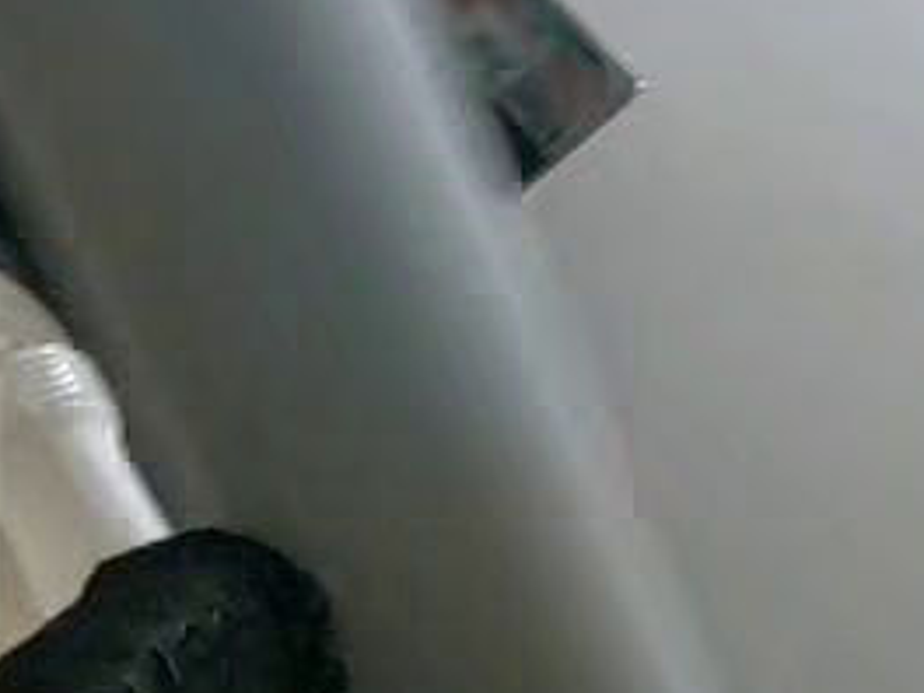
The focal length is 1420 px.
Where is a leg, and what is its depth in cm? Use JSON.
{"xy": [320, 390], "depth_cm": 9.0}
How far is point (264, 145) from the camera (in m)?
0.08
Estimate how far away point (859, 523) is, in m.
0.86
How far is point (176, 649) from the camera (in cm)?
7.9
